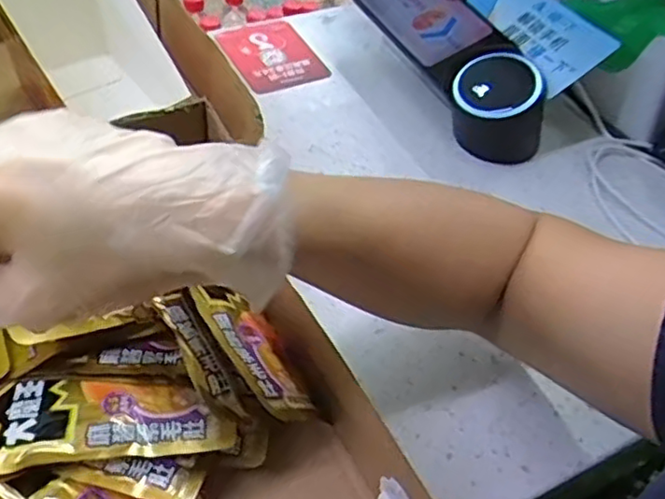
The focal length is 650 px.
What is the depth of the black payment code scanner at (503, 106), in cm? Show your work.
Edges: (499, 49), (499, 163)
True span ≈ 9.5 cm
Span in the image = 163 - 49 = 114 px
Depth = focal length · true span / span in the image = 650 · 9.5 / 114 = 54.2 cm
